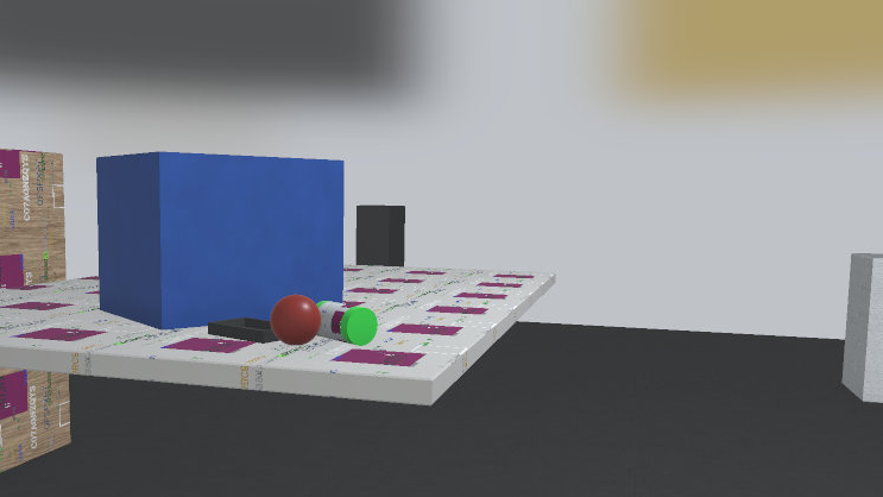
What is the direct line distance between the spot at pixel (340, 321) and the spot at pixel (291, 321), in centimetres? 6.9 centimeters.
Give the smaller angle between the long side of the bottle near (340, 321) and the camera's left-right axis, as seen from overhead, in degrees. 47 deg.
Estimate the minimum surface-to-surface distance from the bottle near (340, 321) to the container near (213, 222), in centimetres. 13.7 centimeters.
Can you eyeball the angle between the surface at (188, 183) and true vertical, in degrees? 0 deg.
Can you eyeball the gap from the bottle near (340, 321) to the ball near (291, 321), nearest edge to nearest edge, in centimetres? 1.1 centimeters.
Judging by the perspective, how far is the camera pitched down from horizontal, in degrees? 3 deg.
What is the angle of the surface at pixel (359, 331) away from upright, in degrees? 0 deg.
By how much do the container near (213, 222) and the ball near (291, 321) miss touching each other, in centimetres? 17.9 centimeters.
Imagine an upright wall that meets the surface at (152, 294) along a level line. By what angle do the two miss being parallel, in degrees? 0 deg.
